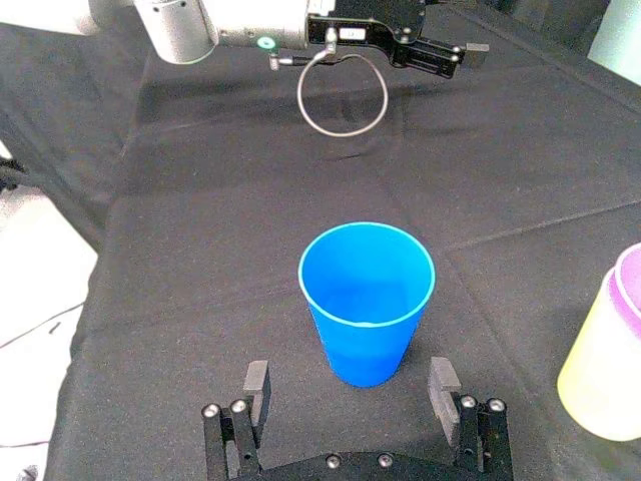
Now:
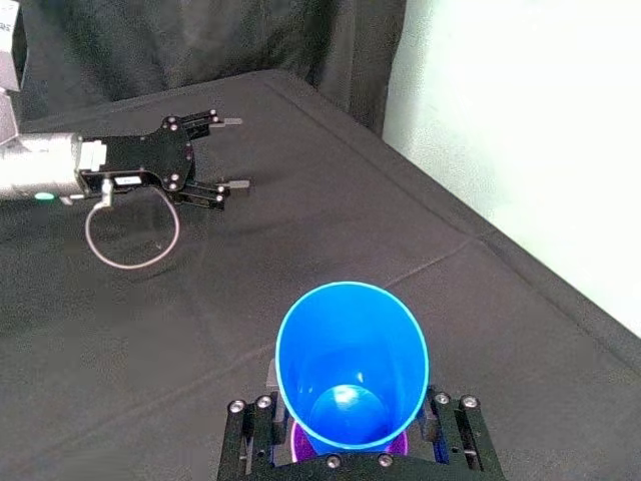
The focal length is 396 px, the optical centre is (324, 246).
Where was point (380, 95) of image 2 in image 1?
[586, 30]
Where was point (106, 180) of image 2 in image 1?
[331, 30]
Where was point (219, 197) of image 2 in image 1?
[454, 57]
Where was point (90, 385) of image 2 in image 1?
[286, 240]
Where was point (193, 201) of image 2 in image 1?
[419, 64]
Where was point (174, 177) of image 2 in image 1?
[407, 31]
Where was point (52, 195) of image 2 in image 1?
[274, 43]
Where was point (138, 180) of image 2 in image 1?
[362, 35]
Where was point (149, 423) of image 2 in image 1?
hidden
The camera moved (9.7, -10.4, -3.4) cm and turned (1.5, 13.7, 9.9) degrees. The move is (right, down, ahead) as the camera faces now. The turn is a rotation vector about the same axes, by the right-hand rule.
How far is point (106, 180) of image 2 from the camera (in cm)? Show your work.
In image 1: (331, 30)
Lens distortion: small
Corrected for the turn = (331, 30) rotated by (-1.5, -13.7, -9.9) degrees = (198, 46)
Disparity in y = 46 - 180 = -134 px
Pixels from centre = 46 - 246 = -200 px
Depth = (focal length * move down - pixels from centre * move ahead) / disparity = (396 * (-10.4) - (-200) * (-3.4)) / (-134) = (-4118.4 - 680) / (-134) = -4798.4 / (-134) = 35.8 cm
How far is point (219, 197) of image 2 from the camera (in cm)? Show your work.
In image 1: (454, 57)
Lens distortion: small
Corrected for the turn = (454, 57) rotated by (-1.5, -13.7, -9.9) degrees = (323, 66)
Disparity in y = 66 - 197 = -131 px
Pixels from centre = 66 - 246 = -180 px
Depth = (focal length * move down - pixels from centre * move ahead) / disparity = (396 * (-10.4) - (-180) * (-3.4)) / (-131) = (-4118.4 - 612) / (-131) = -4730.4 / (-131) = 36.1 cm
